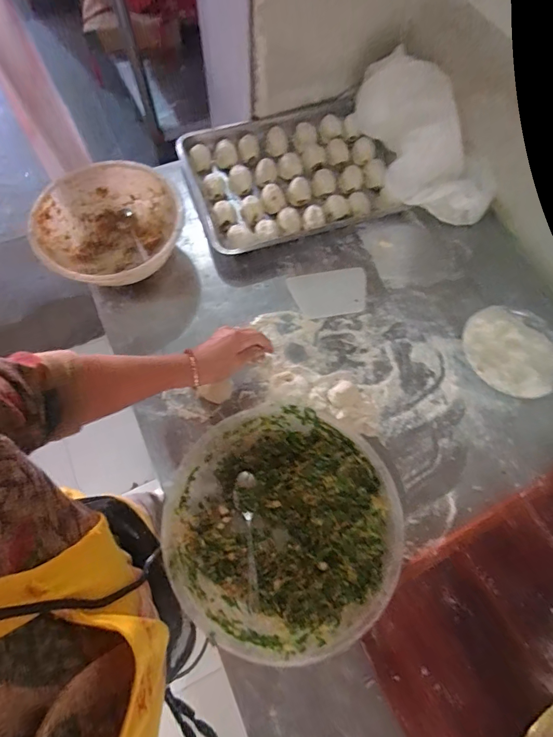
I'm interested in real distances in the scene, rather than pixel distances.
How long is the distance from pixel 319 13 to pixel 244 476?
2.848 ft

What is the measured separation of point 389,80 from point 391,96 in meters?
0.032

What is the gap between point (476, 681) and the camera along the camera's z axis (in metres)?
0.481

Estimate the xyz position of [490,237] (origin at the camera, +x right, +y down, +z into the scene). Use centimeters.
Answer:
(42.9, -26.2, 77.1)

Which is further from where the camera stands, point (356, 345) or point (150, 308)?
point (150, 308)

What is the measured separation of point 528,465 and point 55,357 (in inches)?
26.91

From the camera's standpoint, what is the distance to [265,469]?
1.879ft

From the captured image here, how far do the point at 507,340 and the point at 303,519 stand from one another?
0.443 metres

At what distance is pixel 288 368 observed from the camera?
669mm

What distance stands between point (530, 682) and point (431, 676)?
12.7cm

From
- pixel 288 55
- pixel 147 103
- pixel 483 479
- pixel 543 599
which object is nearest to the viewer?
pixel 543 599

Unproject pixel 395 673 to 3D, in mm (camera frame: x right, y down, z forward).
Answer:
(149, 381, 483)

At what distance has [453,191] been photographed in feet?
2.368

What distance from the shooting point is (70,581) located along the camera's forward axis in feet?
0.876

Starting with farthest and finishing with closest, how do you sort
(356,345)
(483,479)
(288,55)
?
(288,55) → (356,345) → (483,479)

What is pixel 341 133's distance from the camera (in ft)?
2.786

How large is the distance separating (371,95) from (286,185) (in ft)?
0.801

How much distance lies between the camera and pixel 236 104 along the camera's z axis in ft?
5.092

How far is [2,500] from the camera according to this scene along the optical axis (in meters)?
0.235

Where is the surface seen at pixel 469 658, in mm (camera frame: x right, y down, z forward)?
(243, 366, 487)

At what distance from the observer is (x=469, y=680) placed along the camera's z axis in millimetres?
482

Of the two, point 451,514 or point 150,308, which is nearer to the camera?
point 451,514
